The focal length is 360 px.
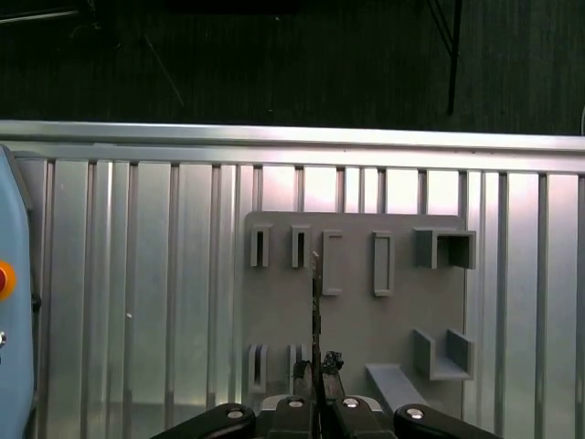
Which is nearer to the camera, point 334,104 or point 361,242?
point 361,242

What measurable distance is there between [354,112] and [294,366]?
96.8 centimetres

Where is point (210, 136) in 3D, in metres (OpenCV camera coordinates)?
(-0.076, -0.083, 0.341)

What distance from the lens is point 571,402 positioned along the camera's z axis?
34.6 cm

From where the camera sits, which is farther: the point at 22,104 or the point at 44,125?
the point at 22,104

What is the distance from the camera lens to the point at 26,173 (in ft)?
1.107

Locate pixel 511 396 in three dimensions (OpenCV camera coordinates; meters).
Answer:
(0.212, 0.166, 0.345)

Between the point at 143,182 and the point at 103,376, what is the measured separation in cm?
18.7

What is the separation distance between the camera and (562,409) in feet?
1.136

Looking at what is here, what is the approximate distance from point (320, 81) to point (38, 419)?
42.15 inches

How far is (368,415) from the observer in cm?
10.9

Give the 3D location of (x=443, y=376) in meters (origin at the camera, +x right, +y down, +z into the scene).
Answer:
(0.127, 0.126, 0.299)

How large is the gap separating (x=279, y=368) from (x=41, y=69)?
49.85 inches

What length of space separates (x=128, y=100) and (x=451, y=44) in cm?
99.3

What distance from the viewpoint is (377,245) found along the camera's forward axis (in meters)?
0.329

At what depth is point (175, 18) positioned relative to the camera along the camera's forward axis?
44.51 inches

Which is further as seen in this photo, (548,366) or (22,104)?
(22,104)

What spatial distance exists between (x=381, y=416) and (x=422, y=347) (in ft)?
0.735

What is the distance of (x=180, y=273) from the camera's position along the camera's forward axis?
13.40 inches

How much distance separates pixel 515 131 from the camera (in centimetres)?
116.1

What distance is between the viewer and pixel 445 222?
34.1cm
